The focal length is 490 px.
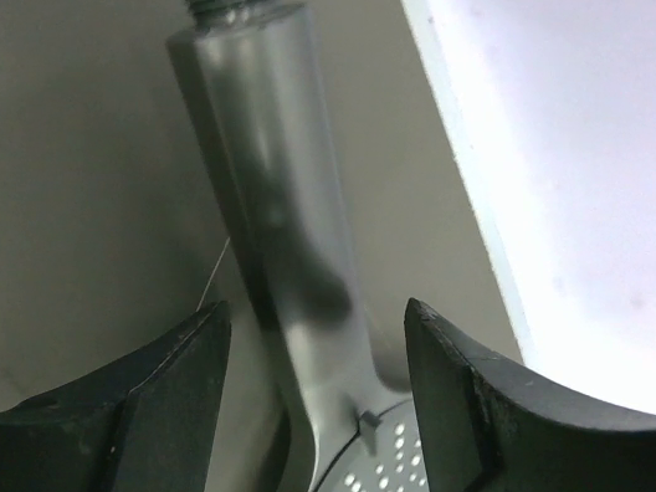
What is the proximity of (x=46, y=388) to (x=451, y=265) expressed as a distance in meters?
0.167

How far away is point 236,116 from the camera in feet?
0.336

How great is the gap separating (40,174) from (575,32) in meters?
0.190

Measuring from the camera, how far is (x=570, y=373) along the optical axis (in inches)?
11.98

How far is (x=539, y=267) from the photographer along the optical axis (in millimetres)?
266

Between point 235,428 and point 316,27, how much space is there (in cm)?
13.7

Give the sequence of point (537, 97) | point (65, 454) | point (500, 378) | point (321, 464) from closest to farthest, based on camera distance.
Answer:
point (65, 454), point (500, 378), point (321, 464), point (537, 97)

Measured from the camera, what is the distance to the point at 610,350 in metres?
0.278

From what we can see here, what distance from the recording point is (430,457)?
11.7 cm

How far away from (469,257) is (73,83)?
0.178m

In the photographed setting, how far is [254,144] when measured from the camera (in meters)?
0.106

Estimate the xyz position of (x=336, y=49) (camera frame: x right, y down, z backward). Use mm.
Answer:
(3, -69, -171)

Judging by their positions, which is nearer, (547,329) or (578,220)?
(578,220)

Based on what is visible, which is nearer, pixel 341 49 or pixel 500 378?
pixel 500 378

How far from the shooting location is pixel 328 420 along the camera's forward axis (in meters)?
0.151

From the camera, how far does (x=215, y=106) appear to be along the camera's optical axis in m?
0.102

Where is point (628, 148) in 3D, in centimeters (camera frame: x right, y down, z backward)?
(12.3, -4.0, -20.1)

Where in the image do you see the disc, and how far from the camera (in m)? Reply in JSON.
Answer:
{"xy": [385, 486], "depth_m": 0.170}
